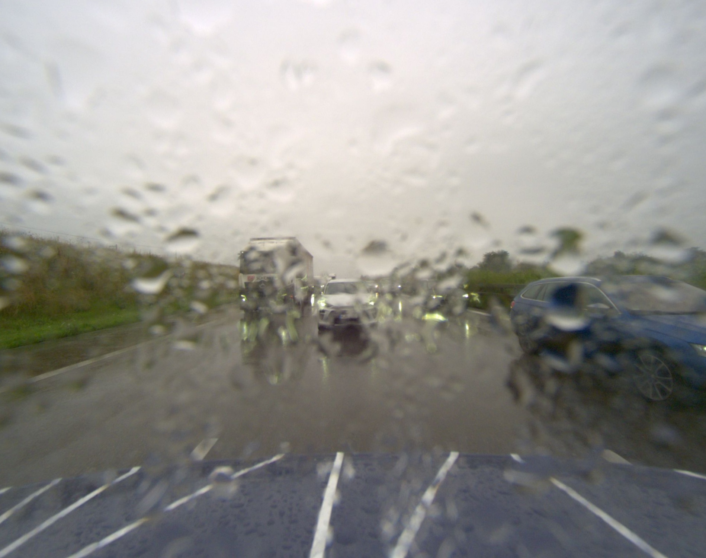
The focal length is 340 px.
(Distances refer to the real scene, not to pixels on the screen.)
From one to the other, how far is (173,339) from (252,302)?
19.6ft

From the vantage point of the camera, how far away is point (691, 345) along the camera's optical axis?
151 inches

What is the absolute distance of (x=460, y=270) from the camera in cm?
2079

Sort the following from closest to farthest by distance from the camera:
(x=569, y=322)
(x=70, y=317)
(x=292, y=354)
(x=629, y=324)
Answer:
(x=629, y=324), (x=569, y=322), (x=292, y=354), (x=70, y=317)

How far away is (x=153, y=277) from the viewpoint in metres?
25.5

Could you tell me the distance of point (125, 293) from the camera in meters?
20.2

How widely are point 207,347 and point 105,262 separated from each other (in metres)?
19.1

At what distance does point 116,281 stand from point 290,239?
11.5 meters

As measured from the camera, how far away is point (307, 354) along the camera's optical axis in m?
7.68

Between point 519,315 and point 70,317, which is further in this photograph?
point 70,317

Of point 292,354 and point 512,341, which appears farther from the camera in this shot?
point 292,354

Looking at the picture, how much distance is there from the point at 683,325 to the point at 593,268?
47747 mm

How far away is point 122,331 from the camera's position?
1341 cm

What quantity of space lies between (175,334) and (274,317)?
480 cm

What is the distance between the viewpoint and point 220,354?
308 inches

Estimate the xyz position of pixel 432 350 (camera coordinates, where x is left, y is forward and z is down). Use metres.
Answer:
(-1.78, 7.76, 1.62)

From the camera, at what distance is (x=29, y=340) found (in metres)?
9.39

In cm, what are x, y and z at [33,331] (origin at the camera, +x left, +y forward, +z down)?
(1162, 1184, 190)

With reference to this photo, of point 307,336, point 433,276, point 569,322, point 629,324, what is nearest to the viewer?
point 629,324

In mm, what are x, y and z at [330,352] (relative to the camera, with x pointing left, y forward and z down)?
(551, 7843, 1703)

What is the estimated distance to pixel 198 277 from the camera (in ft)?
111

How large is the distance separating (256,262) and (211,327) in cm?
540

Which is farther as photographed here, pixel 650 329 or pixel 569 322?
pixel 569 322
